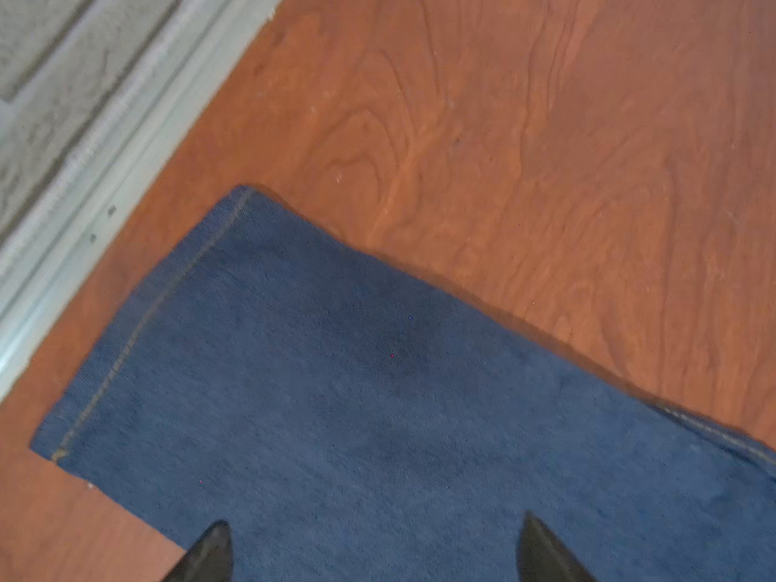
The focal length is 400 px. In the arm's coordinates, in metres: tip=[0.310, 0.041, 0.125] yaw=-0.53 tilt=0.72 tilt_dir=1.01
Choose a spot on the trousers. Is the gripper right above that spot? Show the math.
Trousers: pixel (433, 432)
Spot straight below the gripper: (367, 474)
Offset right in the picture: about 0.034 m
Offset up in the picture: about 0.019 m
Picture right, in the arm's axes = (cos(yaw), sin(yaw)) = (cos(-0.53), sin(-0.53)) = (0.863, -0.506)
Picture up, in the arm's axes = (-sin(yaw), cos(yaw)) = (0.506, 0.863)
Move = offset right * picture right + offset up * picture up = 0.034 * (0.863, -0.506) + 0.019 * (0.506, 0.863) = (0.039, -0.001) m
New position = tip + move = (0.310, 0.041) + (0.039, -0.001) = (0.349, 0.040) m
Length of the move = sqrt(0.039^2 + (-0.001)^2) = 0.039 m
Lined up (within 0.02 m)? 0.039 >= 0.02, so no
